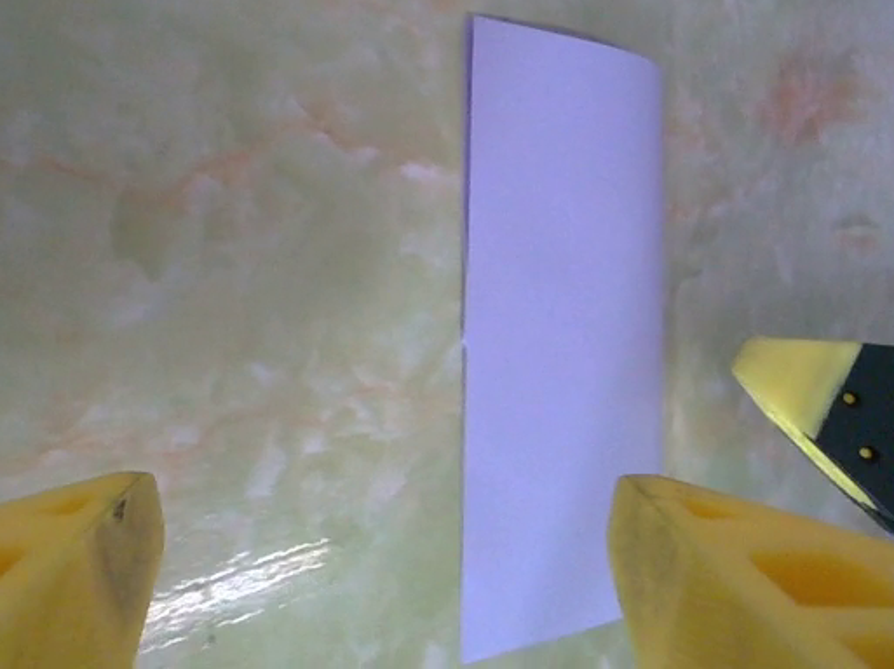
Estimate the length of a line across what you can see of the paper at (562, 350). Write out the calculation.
True size: about 21.0 cm
Edges: (560, 636), (566, 34)
Size in pixels = sqrt((566 - 560)^2 + (636 - 34)^2) = 602 px
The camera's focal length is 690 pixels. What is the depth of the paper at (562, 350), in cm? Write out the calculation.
Depth = focal length * true size / size in pixels = 690 * 21.0 / 602 = 24.1 cm
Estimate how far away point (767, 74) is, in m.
0.345
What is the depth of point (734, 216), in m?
0.319
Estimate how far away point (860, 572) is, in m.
0.067
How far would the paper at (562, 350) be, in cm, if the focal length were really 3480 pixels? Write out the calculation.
Depth = focal length * true size / size in pixels = 3480 * 21.0 / 602 = 121.4 cm
